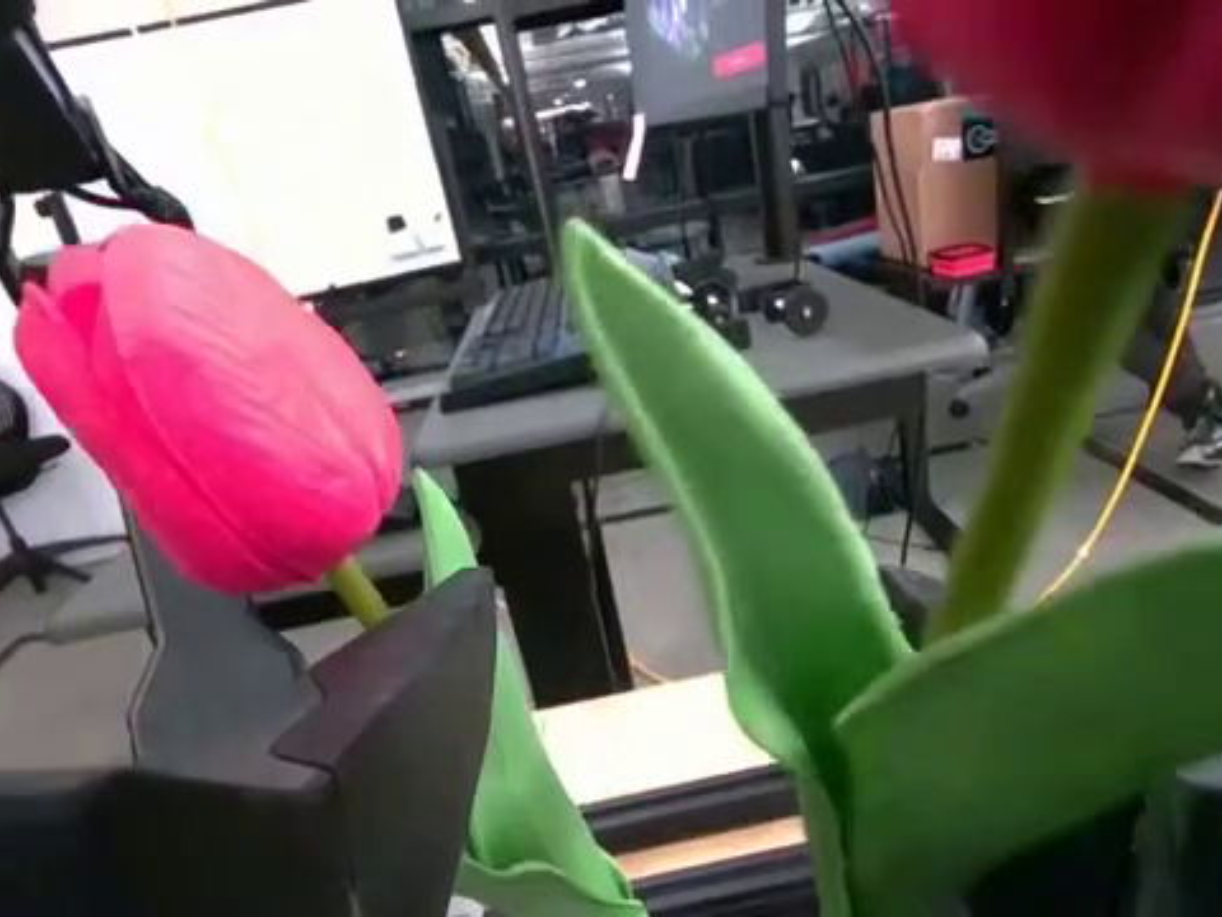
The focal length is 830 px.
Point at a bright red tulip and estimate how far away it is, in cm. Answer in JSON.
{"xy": [212, 393], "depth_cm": 8.5}
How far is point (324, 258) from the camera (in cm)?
274.6
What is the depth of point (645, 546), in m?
2.568
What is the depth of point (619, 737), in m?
0.497
